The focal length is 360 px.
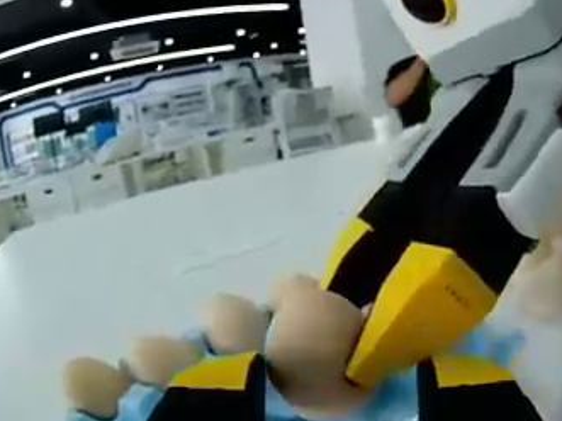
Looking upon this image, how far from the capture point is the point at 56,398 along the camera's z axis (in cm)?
21.3

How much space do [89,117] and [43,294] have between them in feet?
18.294

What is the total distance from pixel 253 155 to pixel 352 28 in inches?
62.26

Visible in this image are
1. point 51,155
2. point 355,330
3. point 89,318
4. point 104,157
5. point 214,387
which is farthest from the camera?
point 51,155

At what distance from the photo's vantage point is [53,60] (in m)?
4.783

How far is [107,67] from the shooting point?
514.7cm

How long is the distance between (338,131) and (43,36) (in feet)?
14.477

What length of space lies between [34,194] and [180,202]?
2130 millimetres

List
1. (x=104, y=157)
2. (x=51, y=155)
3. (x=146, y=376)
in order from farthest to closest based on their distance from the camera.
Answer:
(x=51, y=155) → (x=104, y=157) → (x=146, y=376)

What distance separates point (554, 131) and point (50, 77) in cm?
657.8

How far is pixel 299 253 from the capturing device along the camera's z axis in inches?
15.96

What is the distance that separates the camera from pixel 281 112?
2.957 metres

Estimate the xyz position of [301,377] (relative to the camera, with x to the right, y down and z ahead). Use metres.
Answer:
(0.005, 0.054, 0.107)

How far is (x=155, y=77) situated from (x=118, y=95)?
2.291 feet

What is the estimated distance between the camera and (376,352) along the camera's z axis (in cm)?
9.8

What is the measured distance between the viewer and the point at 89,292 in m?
0.391

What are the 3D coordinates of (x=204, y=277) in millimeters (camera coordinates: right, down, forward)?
(-85, 74, 390)

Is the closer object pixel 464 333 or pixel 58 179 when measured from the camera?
pixel 464 333

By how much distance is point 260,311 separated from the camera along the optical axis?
8.85 inches

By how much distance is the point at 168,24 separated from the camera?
498.8cm

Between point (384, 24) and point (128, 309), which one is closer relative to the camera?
point (128, 309)

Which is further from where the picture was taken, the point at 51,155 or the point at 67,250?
the point at 51,155

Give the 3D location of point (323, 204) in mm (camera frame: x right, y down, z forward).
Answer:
(67, -9, 571)
